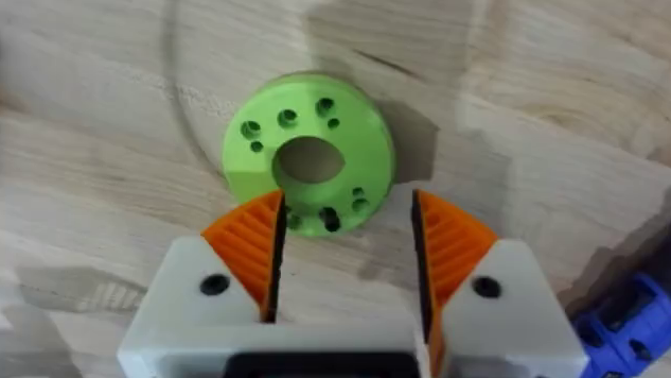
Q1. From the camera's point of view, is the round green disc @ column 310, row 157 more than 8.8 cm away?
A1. Yes

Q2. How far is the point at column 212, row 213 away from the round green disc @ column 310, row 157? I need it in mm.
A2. 74 mm

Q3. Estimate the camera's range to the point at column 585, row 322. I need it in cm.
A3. 25.0 cm

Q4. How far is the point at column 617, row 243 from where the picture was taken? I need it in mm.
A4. 240 mm

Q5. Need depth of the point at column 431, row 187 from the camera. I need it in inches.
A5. 8.8 in

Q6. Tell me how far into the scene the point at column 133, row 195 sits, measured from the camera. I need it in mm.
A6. 234 mm

